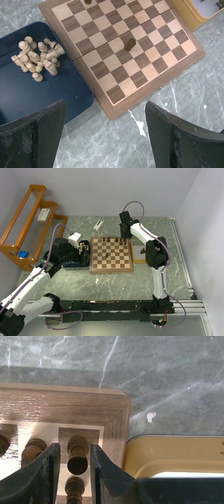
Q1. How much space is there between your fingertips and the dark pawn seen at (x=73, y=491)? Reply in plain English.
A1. Distance from the fingertips to the dark pawn seen at (x=73, y=491): 3.9 cm.

